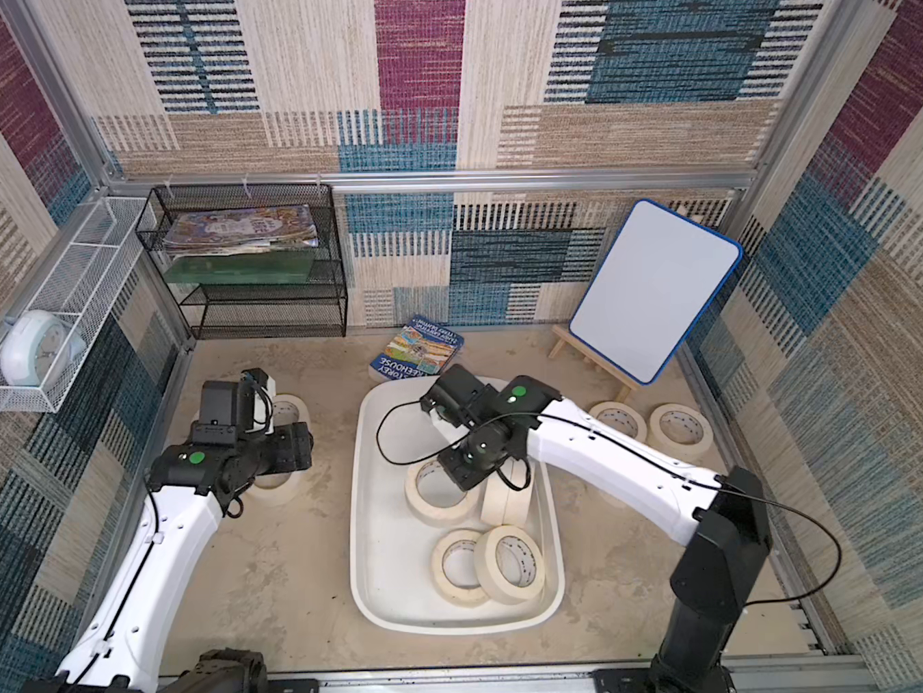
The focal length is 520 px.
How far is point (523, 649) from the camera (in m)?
0.798
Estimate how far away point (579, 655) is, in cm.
79.7
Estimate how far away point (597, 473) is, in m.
0.520
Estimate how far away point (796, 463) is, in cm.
90.6
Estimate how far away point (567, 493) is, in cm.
96.9
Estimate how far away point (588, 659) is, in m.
0.797
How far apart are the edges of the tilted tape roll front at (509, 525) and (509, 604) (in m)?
0.121
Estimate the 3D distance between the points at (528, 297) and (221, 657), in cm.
93.8
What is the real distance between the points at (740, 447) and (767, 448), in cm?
7.6
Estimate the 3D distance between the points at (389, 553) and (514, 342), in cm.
57.7
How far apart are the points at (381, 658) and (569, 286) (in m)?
0.862
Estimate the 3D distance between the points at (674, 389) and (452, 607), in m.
0.692
